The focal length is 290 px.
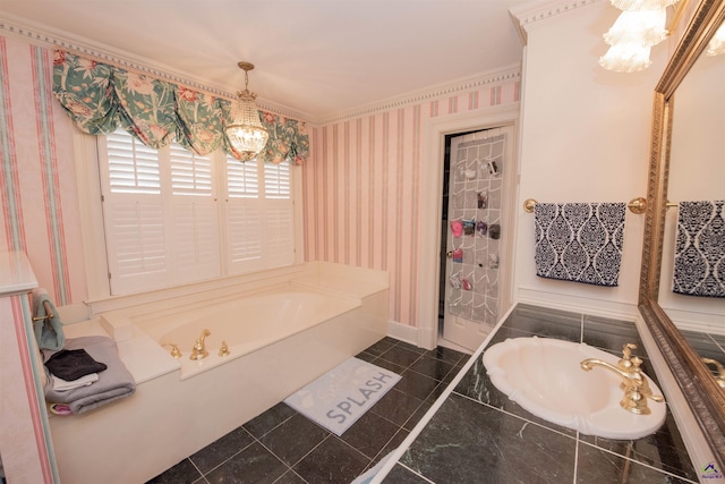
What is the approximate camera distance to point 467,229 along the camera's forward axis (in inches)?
110

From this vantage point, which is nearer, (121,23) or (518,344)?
(518,344)

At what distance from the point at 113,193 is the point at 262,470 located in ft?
6.74

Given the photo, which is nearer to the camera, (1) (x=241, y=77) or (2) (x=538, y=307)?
(2) (x=538, y=307)

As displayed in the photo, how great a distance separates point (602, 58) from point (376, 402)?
2289 mm

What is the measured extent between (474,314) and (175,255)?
108 inches

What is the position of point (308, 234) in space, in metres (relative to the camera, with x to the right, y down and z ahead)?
(-0.67, -0.10, 3.57)

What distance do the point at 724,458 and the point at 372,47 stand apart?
2276mm

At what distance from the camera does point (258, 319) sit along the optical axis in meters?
2.84

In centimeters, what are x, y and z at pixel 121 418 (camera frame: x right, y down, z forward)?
(-116, 85, 139)

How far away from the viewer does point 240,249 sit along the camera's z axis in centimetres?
284

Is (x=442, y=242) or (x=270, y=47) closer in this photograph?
(x=270, y=47)

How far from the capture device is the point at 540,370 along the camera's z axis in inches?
44.0

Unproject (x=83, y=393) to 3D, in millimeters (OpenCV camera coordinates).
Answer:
(-1211, 658, 1251)

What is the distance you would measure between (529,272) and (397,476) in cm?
138

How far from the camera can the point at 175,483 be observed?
1482 millimetres

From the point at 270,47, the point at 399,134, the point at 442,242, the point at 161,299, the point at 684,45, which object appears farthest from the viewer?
the point at 442,242

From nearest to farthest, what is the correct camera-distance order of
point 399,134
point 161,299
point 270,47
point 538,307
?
point 538,307
point 270,47
point 161,299
point 399,134

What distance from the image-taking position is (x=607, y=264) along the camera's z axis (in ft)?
4.42

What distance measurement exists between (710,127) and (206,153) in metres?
2.88

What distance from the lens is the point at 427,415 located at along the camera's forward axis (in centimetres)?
75

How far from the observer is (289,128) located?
10.3 ft

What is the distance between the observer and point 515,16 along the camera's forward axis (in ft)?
5.08
